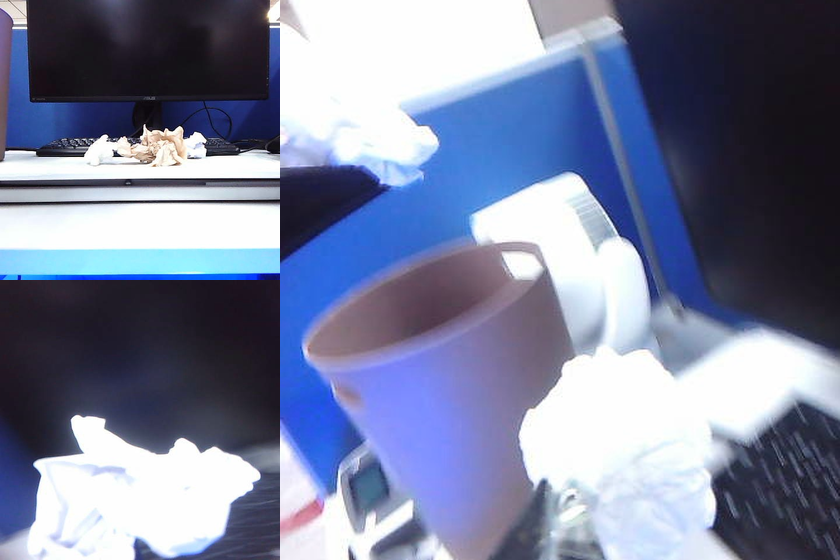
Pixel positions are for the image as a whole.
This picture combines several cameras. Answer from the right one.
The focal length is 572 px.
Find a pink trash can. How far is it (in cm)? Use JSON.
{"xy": [439, 392], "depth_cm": 39.5}
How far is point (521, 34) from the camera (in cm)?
179.6
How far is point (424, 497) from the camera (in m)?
0.455
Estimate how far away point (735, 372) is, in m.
0.671
